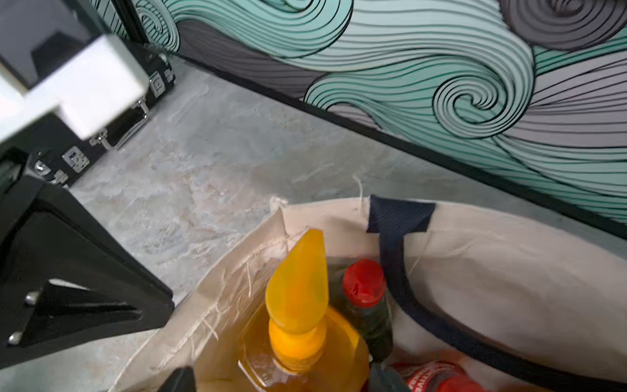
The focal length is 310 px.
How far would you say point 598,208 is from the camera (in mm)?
503

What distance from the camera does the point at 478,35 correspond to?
0.425 m

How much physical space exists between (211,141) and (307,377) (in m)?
0.452

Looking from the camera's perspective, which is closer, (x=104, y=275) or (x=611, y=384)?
(x=104, y=275)

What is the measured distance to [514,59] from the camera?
425 mm

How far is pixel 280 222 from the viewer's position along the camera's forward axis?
242 mm

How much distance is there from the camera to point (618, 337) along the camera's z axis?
0.663ft

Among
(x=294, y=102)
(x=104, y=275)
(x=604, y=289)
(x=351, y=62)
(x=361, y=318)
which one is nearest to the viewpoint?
(x=104, y=275)

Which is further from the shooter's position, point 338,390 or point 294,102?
point 294,102

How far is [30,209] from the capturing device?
11.9cm

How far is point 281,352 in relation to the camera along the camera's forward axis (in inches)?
7.27

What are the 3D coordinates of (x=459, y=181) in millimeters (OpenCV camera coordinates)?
(228, -20, 533)

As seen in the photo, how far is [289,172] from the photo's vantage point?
1.752ft

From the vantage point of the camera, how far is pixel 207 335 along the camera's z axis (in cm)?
20.3

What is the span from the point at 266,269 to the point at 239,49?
1.649ft

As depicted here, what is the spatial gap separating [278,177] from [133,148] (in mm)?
281

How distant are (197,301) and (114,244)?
0.215 feet

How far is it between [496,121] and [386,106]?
159 mm

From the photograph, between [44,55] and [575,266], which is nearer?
[44,55]

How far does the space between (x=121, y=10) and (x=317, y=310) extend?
2.570 ft

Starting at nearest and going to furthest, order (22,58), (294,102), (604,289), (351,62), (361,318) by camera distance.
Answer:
(22,58)
(604,289)
(361,318)
(351,62)
(294,102)

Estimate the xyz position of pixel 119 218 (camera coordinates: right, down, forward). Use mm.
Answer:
(-316, 35, 473)

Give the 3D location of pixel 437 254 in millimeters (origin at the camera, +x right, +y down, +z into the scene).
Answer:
(92, 42, 250)
